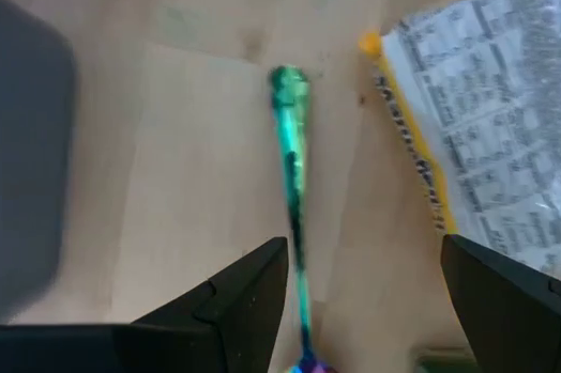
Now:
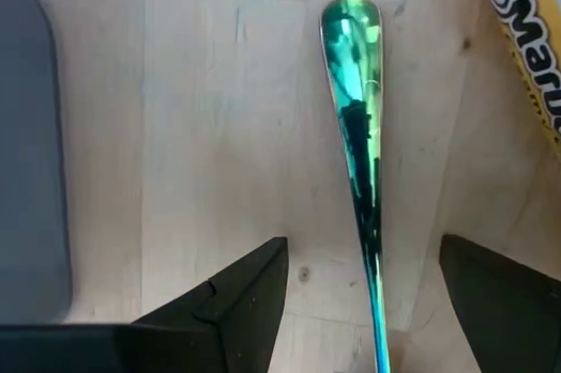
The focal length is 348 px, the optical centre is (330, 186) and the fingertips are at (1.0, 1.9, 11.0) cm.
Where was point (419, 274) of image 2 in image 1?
[332, 258]
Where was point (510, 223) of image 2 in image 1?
[390, 221]
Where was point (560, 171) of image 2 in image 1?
[418, 182]
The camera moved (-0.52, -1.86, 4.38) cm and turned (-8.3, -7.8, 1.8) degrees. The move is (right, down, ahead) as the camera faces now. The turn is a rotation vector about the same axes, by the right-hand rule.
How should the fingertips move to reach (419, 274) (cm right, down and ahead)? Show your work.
Match in image 1: (332, 258)
Lens distortion: small
With the camera's turn undone = (332, 258) rotated by (8.3, 7.8, -1.8) degrees = (381, 206)
Parallax in y = 206 − 274 = -68 px
Pixels from centre = 206 − 186 = 20 px
Depth = (focal length × move down − pixels from centre × move ahead) / parallax = (348 × (-1.86) − 20 × 4.38) / (-68) = (-647.28 − 87.6) / (-68) = -734.88 / (-68) = 10.8 cm
Right of the camera = (x − centre x) × depth / focal length = (419 − 330) × 10.8 / 348 = 2.8 cm
Down from the camera = (y − centre y) × depth / focal length = (274 − 186) × 10.8 / 348 = 2.7 cm
Offset = (right, down, depth) − fingertips = (2.8, 2.7, 10.8) − (1.0, 1.9, 11.0) = (1.8, 0.8, -0.2) cm
Is that point where the fingertips would close? yes
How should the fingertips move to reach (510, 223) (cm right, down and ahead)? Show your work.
Match in image 1: (390, 221)
Lens distortion: small
With the camera's turn undone = (390, 221) rotated by (8.3, 7.8, -1.8) degrees = (440, 168)
Parallax in x = 440 − 510 = -70 px
Pixels from centre = 440 − 330 = 110 px
Depth = (focal length × move right − pixels from centre × move ahead) / parallax = (348 × (-0.52) − 110 × 4.38) / (-70) = (-180.96 − 481.8) / (-70) = -662.76 / (-70) = 9.5 cm
Right of the camera = (x − centre x) × depth / focal length = (510 − 330) × 9.5 / 348 = 4.9 cm
Down from the camera = (y − centre y) × depth / focal length = (223 − 186) × 9.5 / 348 = 1.0 cm
Offset = (right, down, depth) − fingertips = (4.9, 1.0, 9.5) − (1.0, 1.9, 11.0) = (3.9, -0.9, -1.5) cm
Is that point where the fingertips would close? maybe
